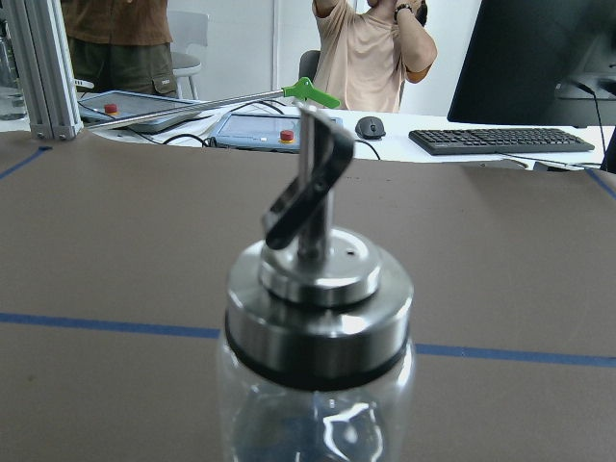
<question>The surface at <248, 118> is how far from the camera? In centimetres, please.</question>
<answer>The depth is 110 cm.</answer>
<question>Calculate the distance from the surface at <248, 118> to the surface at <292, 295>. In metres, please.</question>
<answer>Just about 1.04 m.</answer>
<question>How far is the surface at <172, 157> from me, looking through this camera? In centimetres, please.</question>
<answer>About 65 cm from the camera.</answer>
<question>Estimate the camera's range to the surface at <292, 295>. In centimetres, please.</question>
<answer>Estimated at 11 cm.</answer>
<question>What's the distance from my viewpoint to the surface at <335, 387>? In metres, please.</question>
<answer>It's about 0.11 m away.</answer>
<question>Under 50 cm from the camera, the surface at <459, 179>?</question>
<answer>No.</answer>
